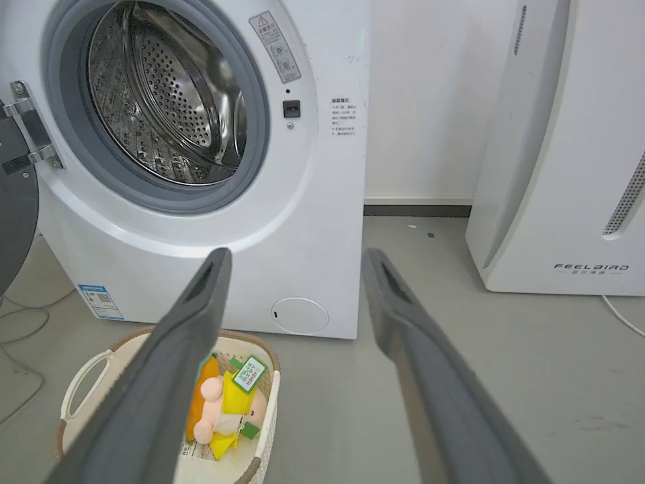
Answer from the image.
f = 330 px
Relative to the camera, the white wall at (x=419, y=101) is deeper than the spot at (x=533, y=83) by 291 mm.
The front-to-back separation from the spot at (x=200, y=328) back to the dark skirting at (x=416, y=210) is 982 mm.
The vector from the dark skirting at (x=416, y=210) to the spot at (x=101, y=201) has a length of 854 mm.
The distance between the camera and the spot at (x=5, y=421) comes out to 574 mm.
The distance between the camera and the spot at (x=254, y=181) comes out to 504 mm.
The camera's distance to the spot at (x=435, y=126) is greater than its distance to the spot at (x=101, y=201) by 352 mm.
